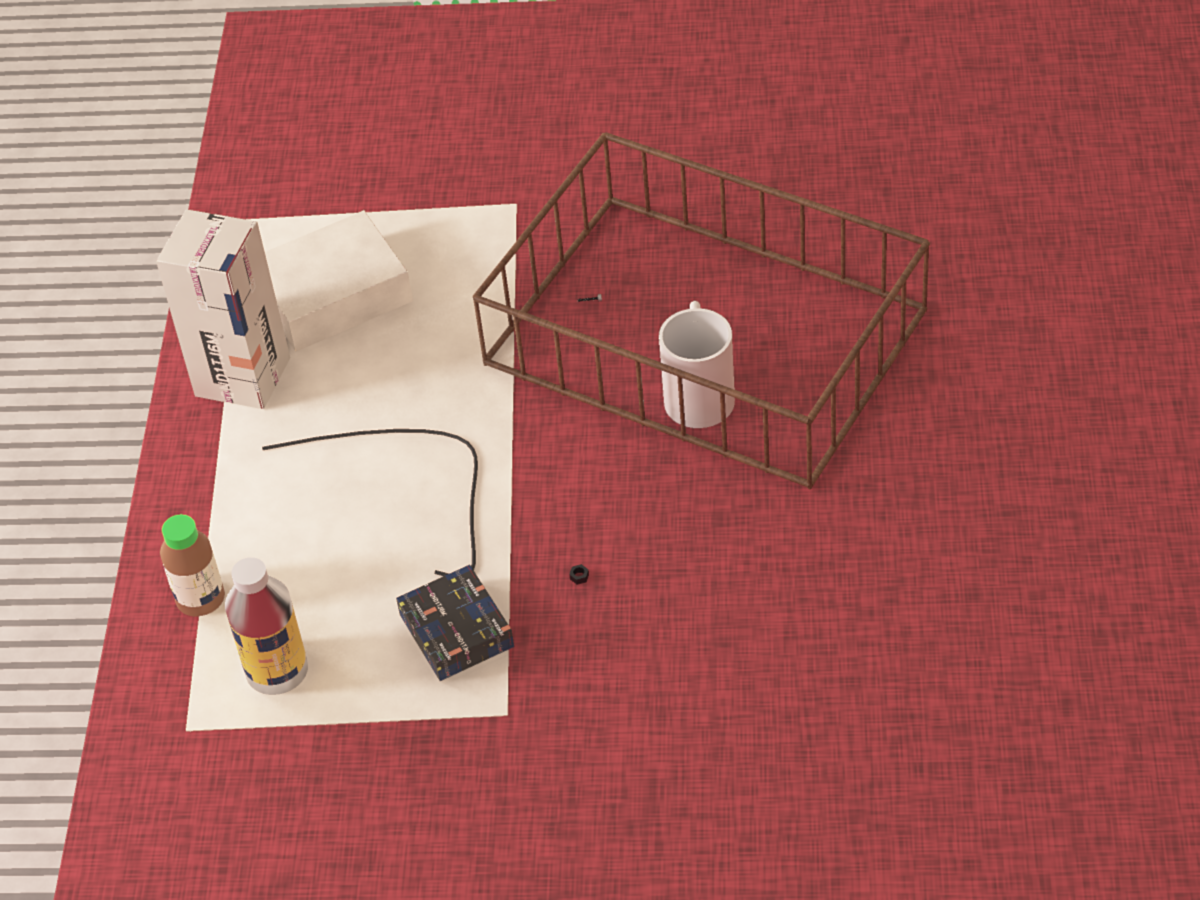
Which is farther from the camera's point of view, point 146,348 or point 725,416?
point 146,348

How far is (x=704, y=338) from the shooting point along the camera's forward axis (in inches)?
96.63

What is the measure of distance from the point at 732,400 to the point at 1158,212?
0.51 metres

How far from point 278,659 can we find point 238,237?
0.42 metres

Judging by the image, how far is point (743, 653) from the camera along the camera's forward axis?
228.0 cm

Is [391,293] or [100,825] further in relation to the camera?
[391,293]

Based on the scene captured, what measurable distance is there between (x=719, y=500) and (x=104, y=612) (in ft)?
4.38

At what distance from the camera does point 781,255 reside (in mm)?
2589

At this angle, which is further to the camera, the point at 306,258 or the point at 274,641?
the point at 306,258

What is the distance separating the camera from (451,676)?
2.29 metres

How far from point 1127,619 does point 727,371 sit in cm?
44.2

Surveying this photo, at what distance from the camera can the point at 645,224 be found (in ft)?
8.68

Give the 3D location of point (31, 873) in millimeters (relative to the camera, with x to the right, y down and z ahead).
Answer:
(-716, 534, 3196)

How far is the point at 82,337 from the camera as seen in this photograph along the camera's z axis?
12.478 ft

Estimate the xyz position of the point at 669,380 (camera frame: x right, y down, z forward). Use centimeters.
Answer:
(6.6, -6.6, 242.3)

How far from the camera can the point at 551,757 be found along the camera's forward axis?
2.22m

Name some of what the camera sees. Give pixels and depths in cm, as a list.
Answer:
- bottle (265, 629): 221.3 cm

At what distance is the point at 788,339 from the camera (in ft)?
8.29
